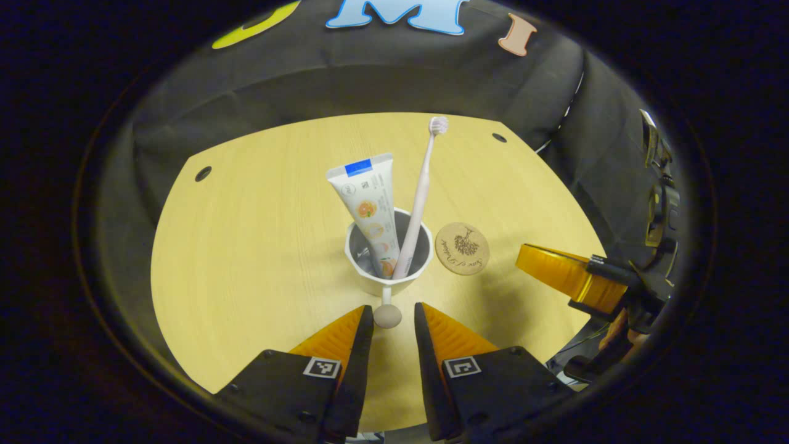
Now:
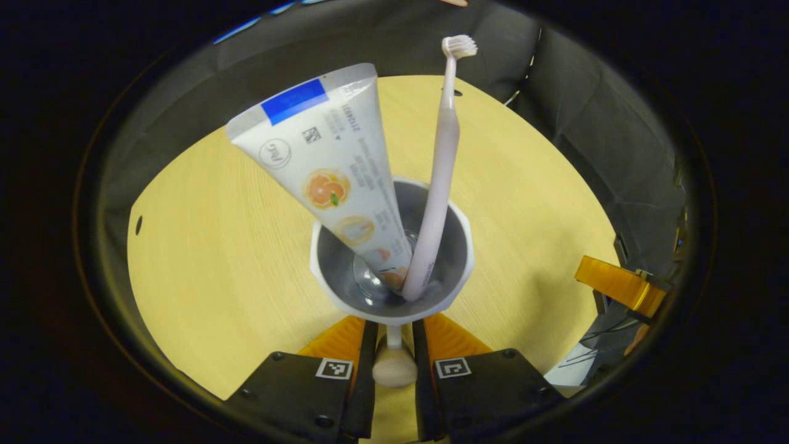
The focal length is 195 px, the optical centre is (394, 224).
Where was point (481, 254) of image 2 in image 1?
[504, 257]
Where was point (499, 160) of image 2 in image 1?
[524, 196]
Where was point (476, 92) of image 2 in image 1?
[515, 138]
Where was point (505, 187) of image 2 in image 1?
[526, 216]
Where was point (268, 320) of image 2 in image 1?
[331, 278]
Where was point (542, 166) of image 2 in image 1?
[556, 206]
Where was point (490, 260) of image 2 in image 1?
[511, 262]
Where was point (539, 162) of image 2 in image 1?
[554, 202]
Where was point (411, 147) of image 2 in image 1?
[463, 175]
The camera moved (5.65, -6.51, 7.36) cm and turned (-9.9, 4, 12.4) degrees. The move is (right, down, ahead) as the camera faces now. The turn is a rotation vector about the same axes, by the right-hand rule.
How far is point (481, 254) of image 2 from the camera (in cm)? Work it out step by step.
Match in image 1: (504, 257)
Lens distortion: too large to triangulate
Estimated depth: about 20.7 cm
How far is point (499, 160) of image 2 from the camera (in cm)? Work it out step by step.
Match in image 1: (524, 196)
Lens distortion: too large to triangulate
Estimated depth: about 28.1 cm
